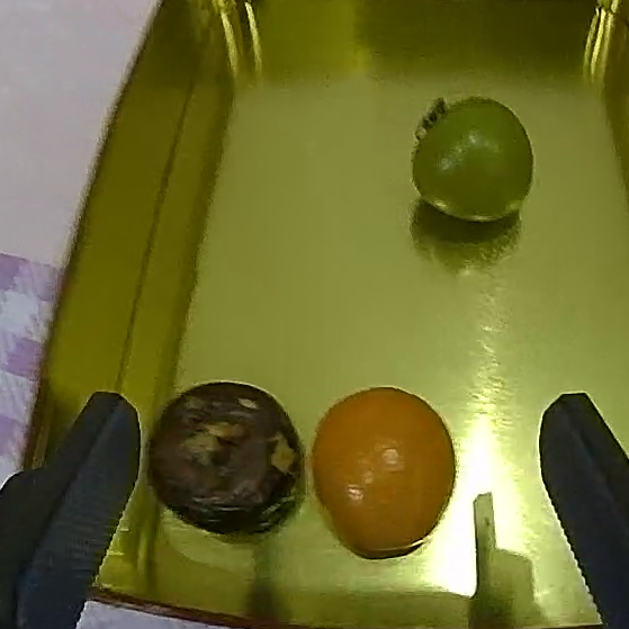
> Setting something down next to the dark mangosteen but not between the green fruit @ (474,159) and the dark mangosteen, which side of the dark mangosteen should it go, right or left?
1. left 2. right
1
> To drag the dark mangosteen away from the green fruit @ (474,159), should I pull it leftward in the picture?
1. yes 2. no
1
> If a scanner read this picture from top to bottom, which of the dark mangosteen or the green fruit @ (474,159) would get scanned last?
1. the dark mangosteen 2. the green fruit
1
